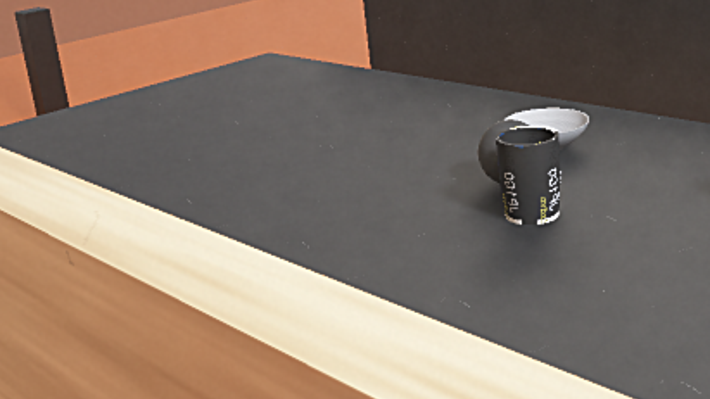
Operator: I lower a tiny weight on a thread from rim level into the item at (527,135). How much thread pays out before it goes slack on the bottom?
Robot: 6.7 cm.
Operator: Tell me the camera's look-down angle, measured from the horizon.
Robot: 21°.
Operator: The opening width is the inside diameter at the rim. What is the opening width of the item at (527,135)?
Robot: 4.7 cm.
